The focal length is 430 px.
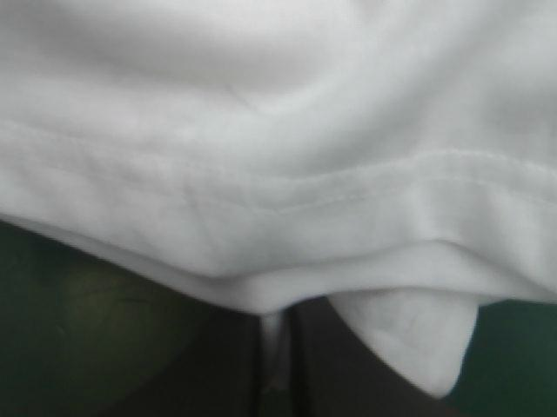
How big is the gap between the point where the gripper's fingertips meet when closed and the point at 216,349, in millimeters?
44

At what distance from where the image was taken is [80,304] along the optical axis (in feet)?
0.377

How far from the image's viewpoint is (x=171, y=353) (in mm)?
120

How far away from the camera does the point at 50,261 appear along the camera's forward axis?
0.367ft

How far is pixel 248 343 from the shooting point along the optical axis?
0.080 m

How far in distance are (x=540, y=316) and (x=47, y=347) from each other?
5.66 inches

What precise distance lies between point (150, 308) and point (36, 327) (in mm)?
29

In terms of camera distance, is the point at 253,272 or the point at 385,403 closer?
the point at 385,403

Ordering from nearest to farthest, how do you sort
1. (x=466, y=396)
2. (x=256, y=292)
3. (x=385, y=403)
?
(x=385, y=403)
(x=256, y=292)
(x=466, y=396)

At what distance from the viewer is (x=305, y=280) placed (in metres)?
0.100

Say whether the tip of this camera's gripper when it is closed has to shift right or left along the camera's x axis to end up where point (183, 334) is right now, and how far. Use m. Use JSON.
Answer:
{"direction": "left", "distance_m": 0.027}

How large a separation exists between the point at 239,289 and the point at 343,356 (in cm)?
3.1

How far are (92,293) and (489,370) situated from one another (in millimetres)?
121

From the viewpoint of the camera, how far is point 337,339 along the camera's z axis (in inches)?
3.21

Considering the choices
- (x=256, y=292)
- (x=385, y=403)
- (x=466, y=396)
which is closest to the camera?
(x=385, y=403)

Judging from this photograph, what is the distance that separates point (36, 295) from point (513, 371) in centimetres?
14.2

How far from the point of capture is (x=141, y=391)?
0.065 metres

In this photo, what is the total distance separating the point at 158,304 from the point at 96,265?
1.9 cm

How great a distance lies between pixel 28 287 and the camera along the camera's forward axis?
112 mm

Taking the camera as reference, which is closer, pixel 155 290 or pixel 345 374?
pixel 345 374

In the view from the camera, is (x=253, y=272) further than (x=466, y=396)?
No

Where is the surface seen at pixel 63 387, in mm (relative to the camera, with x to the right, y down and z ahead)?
(-58, 55, 119)

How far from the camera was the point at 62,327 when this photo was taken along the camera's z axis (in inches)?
4.54

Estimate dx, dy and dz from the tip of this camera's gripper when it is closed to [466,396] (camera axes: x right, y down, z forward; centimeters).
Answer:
(5.9, 3.5, 1.7)

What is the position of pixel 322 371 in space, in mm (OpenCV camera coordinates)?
(8, 30, 71)

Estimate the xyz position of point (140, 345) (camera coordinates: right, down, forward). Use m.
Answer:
(-0.037, 0.044, 0.119)
